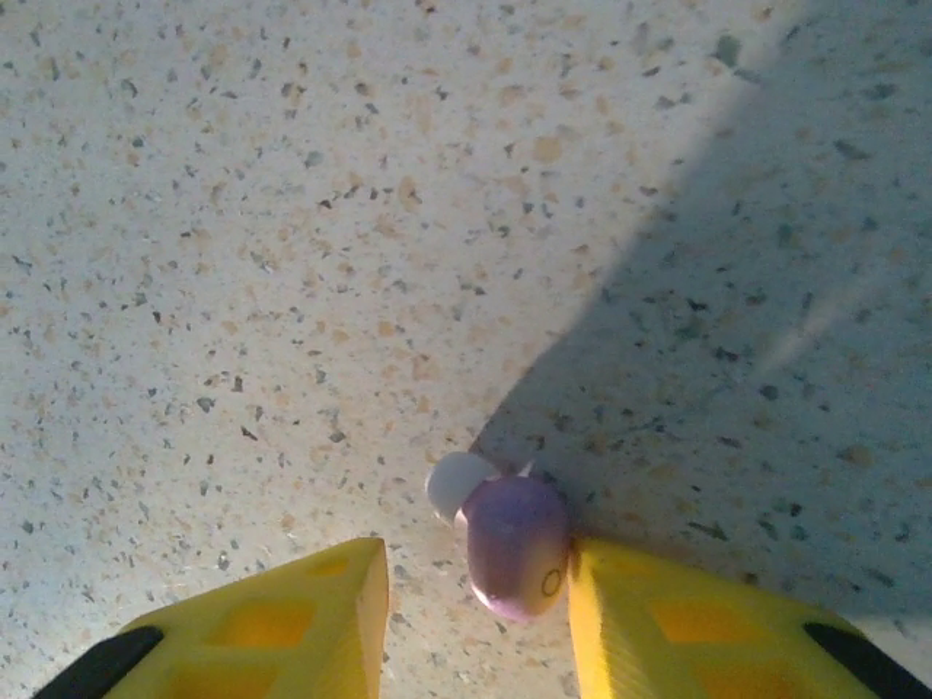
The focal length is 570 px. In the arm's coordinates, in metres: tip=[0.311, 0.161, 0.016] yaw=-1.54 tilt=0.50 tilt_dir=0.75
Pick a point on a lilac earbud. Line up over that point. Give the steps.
Lilac earbud: pixel (516, 517)
Where the gripper would land: (476, 567)
Error right in the image ≈ 0.009 m
Error up in the image ≈ 0.012 m
Image right, in the arm's axes = (cos(yaw), sin(yaw)) = (cos(-1.54), sin(-1.54)) = (0.031, -1.000)
Image up, in the arm's axes = (-sin(yaw), cos(yaw)) = (1.000, 0.031)
Move = error right × image right + error up × image up = 0.009 × (0.031, -1.000) + 0.012 × (1.000, 0.031) = (0.012, -0.009) m
New position = tip + move = (0.311, 0.161) + (0.012, -0.009) = (0.323, 0.152) m
Length of the move = √(0.012² + (-0.009)²) = 0.015 m
Lined up already (within 0.02 m)? 0.015 < 0.02, so yes
